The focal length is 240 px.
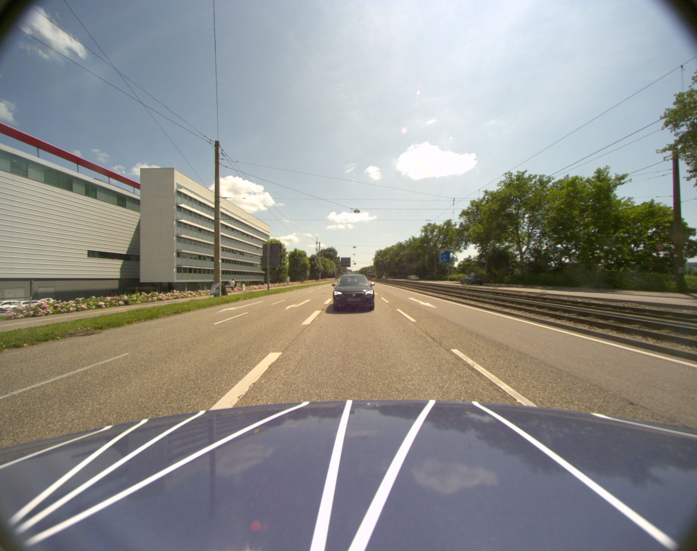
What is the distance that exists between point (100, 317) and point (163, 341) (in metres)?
5.32

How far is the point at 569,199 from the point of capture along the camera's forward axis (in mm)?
28140

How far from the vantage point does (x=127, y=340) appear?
7174 mm

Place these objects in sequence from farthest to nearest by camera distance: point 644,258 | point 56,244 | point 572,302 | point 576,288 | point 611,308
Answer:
point 56,244
point 644,258
point 576,288
point 572,302
point 611,308

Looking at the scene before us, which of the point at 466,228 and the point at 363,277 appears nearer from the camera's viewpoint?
the point at 363,277

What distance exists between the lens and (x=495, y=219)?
1359 inches

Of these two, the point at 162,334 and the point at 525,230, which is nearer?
the point at 162,334

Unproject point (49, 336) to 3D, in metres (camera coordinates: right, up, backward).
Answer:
(-8.52, -1.65, -6.96)

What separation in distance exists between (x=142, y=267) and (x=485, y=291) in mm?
65120

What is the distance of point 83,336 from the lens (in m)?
7.56

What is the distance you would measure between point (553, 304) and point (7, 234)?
71291 millimetres

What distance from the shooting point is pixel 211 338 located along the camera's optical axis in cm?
693

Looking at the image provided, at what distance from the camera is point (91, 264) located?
51.9 meters

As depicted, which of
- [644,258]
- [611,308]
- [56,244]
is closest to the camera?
[611,308]

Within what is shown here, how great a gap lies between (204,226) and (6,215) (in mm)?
28804

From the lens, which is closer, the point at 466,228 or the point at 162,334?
the point at 162,334

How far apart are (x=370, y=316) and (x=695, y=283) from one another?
2579 cm

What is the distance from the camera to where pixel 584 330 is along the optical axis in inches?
282

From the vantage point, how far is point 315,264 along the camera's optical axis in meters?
64.7

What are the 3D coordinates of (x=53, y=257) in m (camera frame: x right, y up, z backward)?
(-54.98, 3.89, -45.37)

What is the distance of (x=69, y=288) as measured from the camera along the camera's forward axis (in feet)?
157

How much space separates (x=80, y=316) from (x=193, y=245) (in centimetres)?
5503

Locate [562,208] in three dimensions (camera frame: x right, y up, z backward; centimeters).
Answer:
(2265, 739, -2610)
